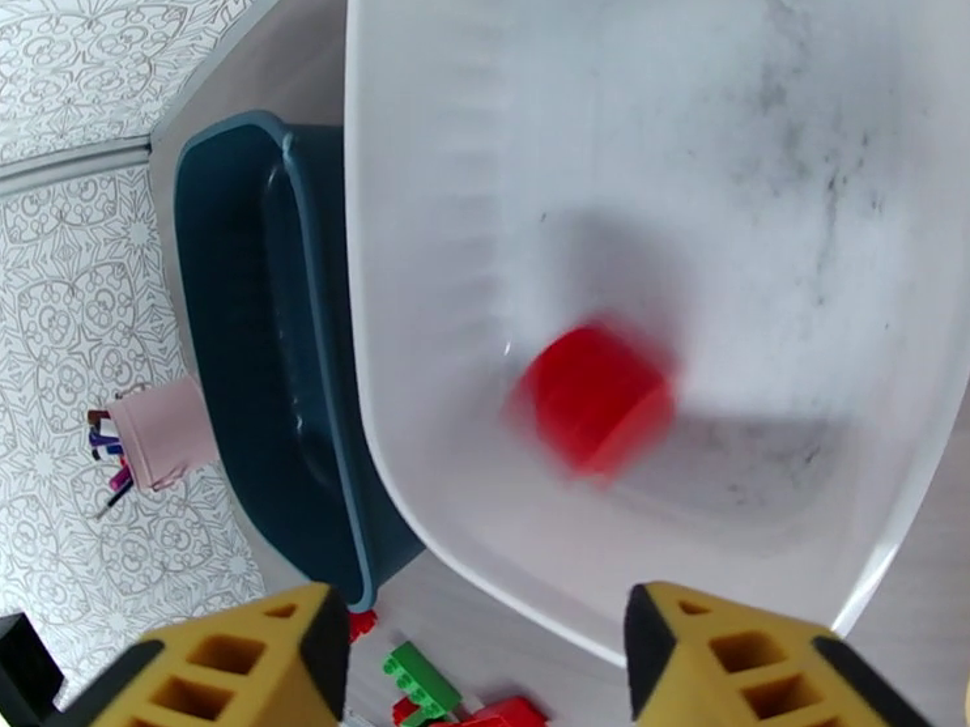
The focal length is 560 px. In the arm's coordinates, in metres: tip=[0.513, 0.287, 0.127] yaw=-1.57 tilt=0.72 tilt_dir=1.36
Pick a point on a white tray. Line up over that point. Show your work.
White tray: at (787, 134)
Going straight down, the gripper lands at: (721, 409)
Offset right in the image ≈ 0.013 m
Offset up in the image ≈ 0.087 m
Image right, in the arm's axes = (cos(yaw), sin(yaw)) = (cos(-1.57), sin(-1.57)) = (0.001, -1.000)
Image up, in the arm's axes = (-sin(yaw), cos(yaw)) = (1.000, 0.001)
Move = offset right × image right + offset up × image up = 0.013 × (0.001, -1.000) + 0.087 × (1.000, 0.001) = (0.087, -0.013) m
Target = tip + move = (0.513, 0.287) + (0.087, -0.013) = (0.600, 0.274) m
Distance to move = √(0.087² + (-0.013)²) = 0.088 m
Lined up before the move (within 0.02 m)? 0.088 ≥ 0.02, so no
